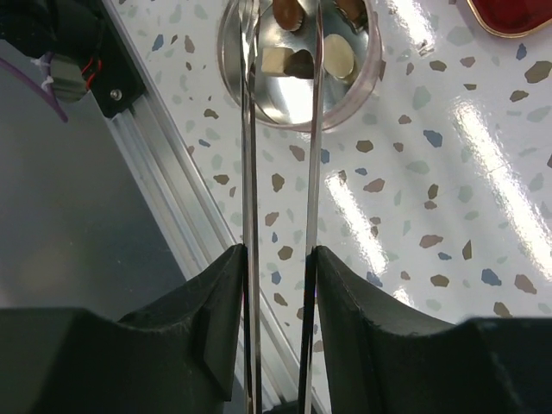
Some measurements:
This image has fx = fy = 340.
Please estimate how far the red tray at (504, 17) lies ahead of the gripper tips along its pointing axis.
206 millimetres
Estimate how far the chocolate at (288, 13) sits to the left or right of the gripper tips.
right by 6 millimetres
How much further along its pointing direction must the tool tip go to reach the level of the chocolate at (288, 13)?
247 millimetres
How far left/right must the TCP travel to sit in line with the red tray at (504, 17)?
right by 177 millimetres
